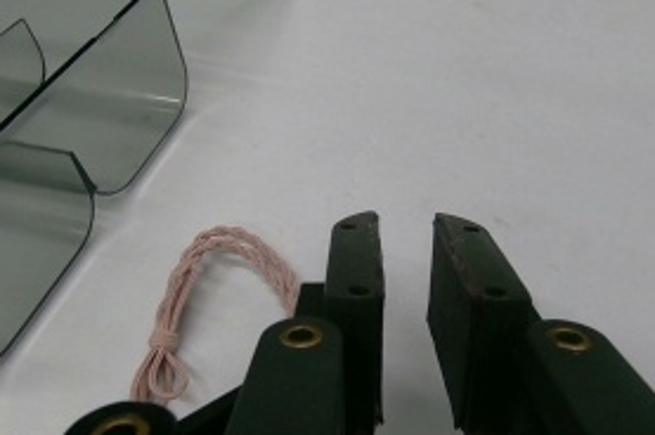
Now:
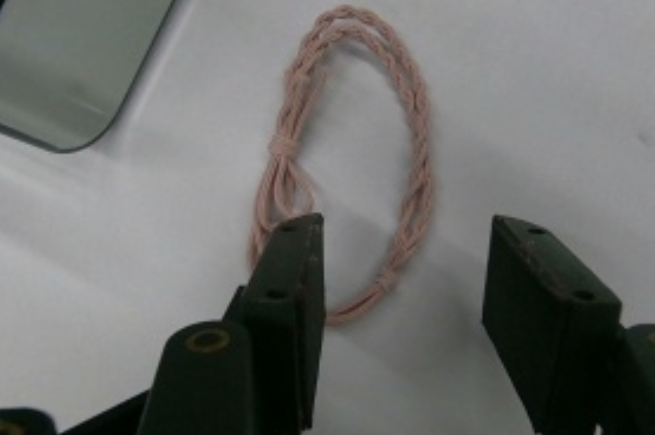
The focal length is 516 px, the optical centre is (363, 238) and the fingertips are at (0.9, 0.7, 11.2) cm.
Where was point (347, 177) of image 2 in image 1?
[226, 361]
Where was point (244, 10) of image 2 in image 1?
[137, 255]
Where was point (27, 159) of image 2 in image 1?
out of view
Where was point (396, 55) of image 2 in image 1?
[265, 256]
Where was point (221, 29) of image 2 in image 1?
[115, 271]
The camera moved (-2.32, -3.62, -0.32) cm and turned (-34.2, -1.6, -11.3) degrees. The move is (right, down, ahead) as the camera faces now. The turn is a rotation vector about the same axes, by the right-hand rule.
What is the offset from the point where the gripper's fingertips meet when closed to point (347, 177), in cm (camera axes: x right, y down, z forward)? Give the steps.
Same point in image 1: (226, 361)
Lens distortion: small
Corrected for the turn = (226, 361) rotated by (34.2, 1.6, 11.3) degrees = (244, 14)
Shift in y = 14 − 177 = -163 px
Pixels from centre = 14 − 238 = -224 px
Depth = (focal length × move down − pixels from centre × move ahead) / shift = (516 × (-3.62) − (-224) × (-0.32)) / (-163) = (-1867.92 − 71.68) / (-163) = -1939.6 / (-163) = 11.9 cm
Right of the camera = (x − centre x) × depth / focal length = (347 − 363) × 11.9 / 516 = -0.4 cm
Down from the camera = (y − centre y) × depth / focal length = (177 − 238) × 11.9 / 516 = -1.4 cm
Offset = (right, down, depth) − fingertips = (-0.4, -1.4, 11.9) − (0.9, 0.7, 11.2) = (-1.3, -2.1, 0.7) cm
Is that point where the fingertips would close? maybe
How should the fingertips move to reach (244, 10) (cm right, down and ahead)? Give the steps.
Same point in image 1: (137, 255)
Lens distortion: small
Corrected for the turn = (137, 255) rotated by (34.2, 1.6, 11.3) degrees = (145, -142)
Shift in y = -142 − 10 = -152 px
Pixels from centre = -142 − 238 = -380 px
Depth = (focal length × move down − pixels from centre × move ahead) / shift = (516 × (-3.62) − (-380) × (-0.32)) / (-152) = (-1867.92 − 121.6) / (-152) = -1989.52 / (-152) = 13.1 cm
Right of the camera = (x − centre x) × depth / focal length = (244 − 363) × 13.1 / 516 = -3.0 cm
Down from the camera = (y − centre y) × depth / focal length = (10 − 238) × 13.1 / 516 = -5.8 cm
Offset = (right, down, depth) − fingertips = (-3.0, -5.8, 13.1) − (0.9, 0.7, 11.2) = (-3.9, -6.5, 1.9) cm
Is that point where the fingertips would close? no
